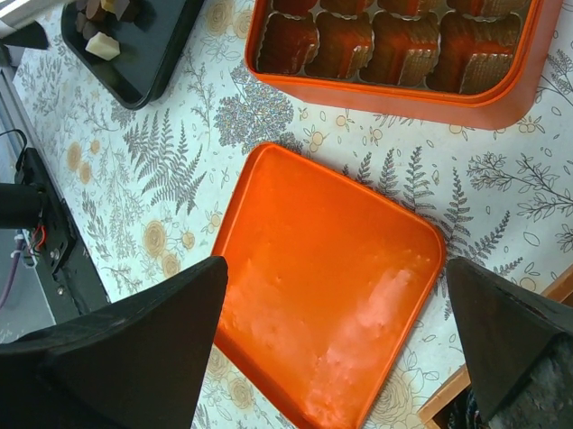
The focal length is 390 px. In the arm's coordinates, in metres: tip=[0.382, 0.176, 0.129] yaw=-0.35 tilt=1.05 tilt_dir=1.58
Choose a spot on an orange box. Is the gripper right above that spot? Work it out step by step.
Orange box: pixel (490, 109)
Where the gripper would land: (436, 255)
Error right in the picture ≈ 0.043 m
Error up in the picture ≈ 0.077 m
Picture right, in the arm's axes = (cos(yaw), sin(yaw)) = (cos(-0.35), sin(-0.35)) = (0.939, -0.343)
Picture up, in the arm's axes = (-sin(yaw), cos(yaw)) = (0.343, 0.939)
Move = error right × picture right + error up × picture up = 0.043 × (0.939, -0.343) + 0.077 × (0.343, 0.939) = (0.067, 0.058) m
Target = tip + move = (0.382, 0.176) + (0.067, 0.058) = (0.449, 0.234) m
Distance to move = √(0.067² + 0.058²) = 0.089 m
Lined up (within 0.02 m)? 0.089 ≥ 0.02, so no
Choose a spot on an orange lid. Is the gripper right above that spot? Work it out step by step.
Orange lid: pixel (336, 257)
Where the gripper would land: (436, 255)
Error right in the picture ≈ -0.077 m
Error up in the picture ≈ -0.002 m
Picture right, in the arm's axes = (cos(yaw), sin(yaw)) = (cos(-0.35), sin(-0.35)) = (0.939, -0.343)
Picture up, in the arm's axes = (-sin(yaw), cos(yaw)) = (0.343, 0.939)
Move = error right × picture right + error up × picture up = -0.077 × (0.939, -0.343) + (-0.002) × (0.343, 0.939) = (-0.073, 0.025) m
Target = tip + move = (0.382, 0.176) + (-0.073, 0.025) = (0.309, 0.201) m
Distance to move = √((-0.073)² + 0.025²) = 0.077 m
Lined up (within 0.02 m)? 0.077 ≥ 0.02, so no
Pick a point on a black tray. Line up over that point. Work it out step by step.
Black tray: pixel (134, 75)
Where the gripper would land: (436, 255)
Error right in the picture ≈ -0.352 m
Error up in the picture ≈ 0.203 m
Picture right, in the arm's axes = (cos(yaw), sin(yaw)) = (cos(-0.35), sin(-0.35)) = (0.939, -0.343)
Picture up, in the arm's axes = (-sin(yaw), cos(yaw)) = (0.343, 0.939)
Move = error right × picture right + error up × picture up = -0.352 × (0.939, -0.343) + 0.203 × (0.343, 0.939) = (-0.261, 0.311) m
Target = tip + move = (0.382, 0.176) + (-0.261, 0.311) = (0.121, 0.487) m
Distance to move = √((-0.261)² + 0.311²) = 0.406 m
Lined up to begin with (within 0.02 m)? 0.406 ≥ 0.02, so no
